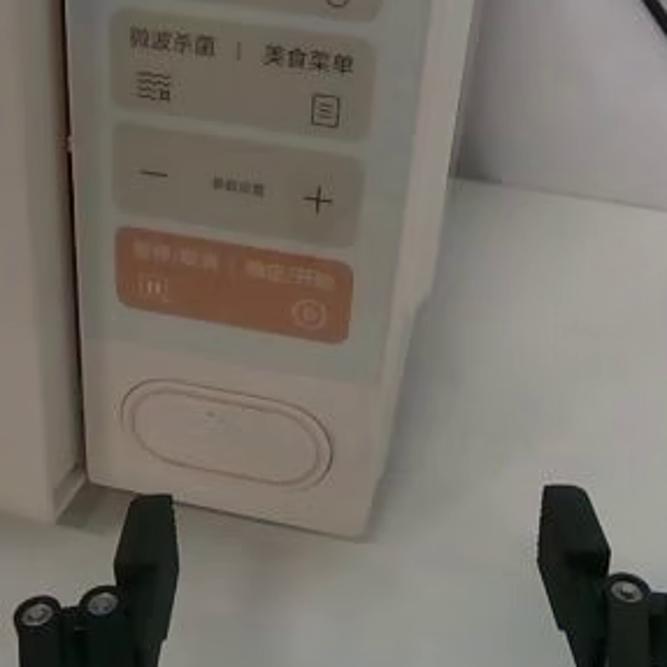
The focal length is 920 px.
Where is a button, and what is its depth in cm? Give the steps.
Position in the image: (201, 428)
Endpoints: (125, 413), (330, 454)
Apparent size = √((330 - 125)² + (454 - 413)²) = 209 px
Real size ≈ 5.5 cm
Distance from the camera = focal length · real size / apparent size = 920 · 5.5 / 209 = 24.2 cm
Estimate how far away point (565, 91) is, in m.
0.477
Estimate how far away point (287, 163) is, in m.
0.198
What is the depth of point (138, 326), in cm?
22.6
